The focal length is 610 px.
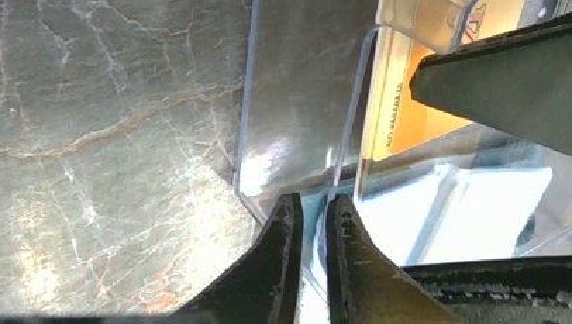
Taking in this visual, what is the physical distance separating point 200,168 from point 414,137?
0.285ft

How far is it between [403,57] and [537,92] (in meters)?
0.047

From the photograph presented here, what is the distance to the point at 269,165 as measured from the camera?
0.618 ft

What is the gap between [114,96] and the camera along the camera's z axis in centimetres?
14.2

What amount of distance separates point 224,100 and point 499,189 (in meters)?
0.157

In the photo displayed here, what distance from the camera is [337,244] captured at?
10.9 cm

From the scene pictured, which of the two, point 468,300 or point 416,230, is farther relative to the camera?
point 416,230

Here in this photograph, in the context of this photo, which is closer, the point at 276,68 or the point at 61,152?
the point at 61,152

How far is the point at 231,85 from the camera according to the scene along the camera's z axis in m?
0.161

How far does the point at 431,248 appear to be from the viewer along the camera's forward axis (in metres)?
0.268

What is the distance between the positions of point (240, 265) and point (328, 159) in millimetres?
107

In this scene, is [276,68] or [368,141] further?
[368,141]

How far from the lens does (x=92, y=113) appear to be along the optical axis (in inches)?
5.57

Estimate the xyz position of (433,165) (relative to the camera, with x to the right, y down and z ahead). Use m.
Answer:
(0.058, 0.001, 0.238)

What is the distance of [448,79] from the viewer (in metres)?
0.168

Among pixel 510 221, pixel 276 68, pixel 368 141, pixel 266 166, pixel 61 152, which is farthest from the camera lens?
pixel 510 221

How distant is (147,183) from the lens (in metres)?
0.163

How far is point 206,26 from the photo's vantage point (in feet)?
0.477

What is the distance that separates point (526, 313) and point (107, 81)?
3.91 inches

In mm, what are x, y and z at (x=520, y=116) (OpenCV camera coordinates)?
(67, -13, 169)

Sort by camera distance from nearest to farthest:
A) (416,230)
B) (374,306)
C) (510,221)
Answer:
(374,306) < (416,230) < (510,221)

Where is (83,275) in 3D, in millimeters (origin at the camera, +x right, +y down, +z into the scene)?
(-54, 30, 169)

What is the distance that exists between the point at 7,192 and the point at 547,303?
11.5 centimetres
